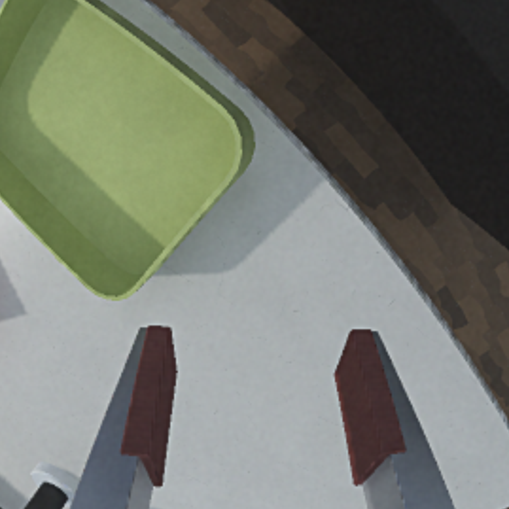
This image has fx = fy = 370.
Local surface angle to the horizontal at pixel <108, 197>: 0°
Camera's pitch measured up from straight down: 23°
